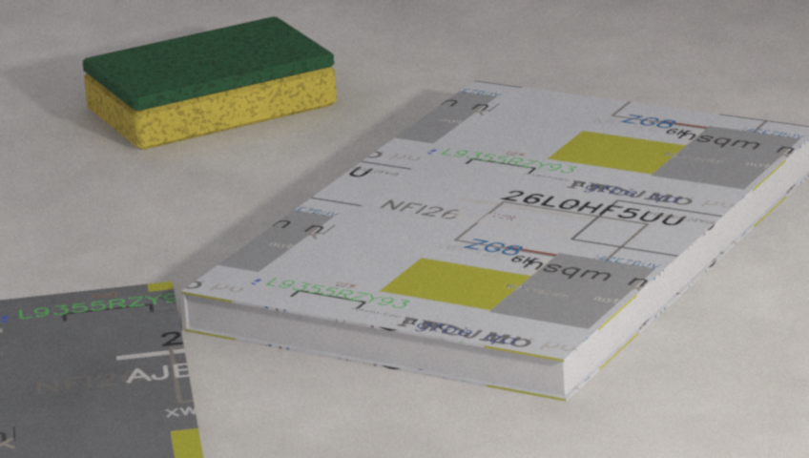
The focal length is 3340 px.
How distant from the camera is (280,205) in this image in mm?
1346

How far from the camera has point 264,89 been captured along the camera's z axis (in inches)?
56.16

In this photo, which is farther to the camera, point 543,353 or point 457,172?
point 457,172

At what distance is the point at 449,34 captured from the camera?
59.86 inches

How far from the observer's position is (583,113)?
1.375 metres

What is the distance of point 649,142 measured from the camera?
1.341 metres

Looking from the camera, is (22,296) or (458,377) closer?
(458,377)

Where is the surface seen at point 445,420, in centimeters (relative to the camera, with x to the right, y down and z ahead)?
(1.4, 6.6, 115.9)

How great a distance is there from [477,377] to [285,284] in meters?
0.091

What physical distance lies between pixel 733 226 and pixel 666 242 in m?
0.045

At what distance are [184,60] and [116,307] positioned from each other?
0.742 feet

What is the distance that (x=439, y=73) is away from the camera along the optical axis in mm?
1475

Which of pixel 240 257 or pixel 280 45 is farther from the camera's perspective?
pixel 280 45

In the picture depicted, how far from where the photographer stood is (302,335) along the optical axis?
1.216m

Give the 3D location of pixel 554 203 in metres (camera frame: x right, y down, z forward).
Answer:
(0.058, -0.010, 1.289)

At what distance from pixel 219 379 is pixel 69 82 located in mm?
327

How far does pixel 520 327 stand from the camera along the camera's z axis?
1186 mm
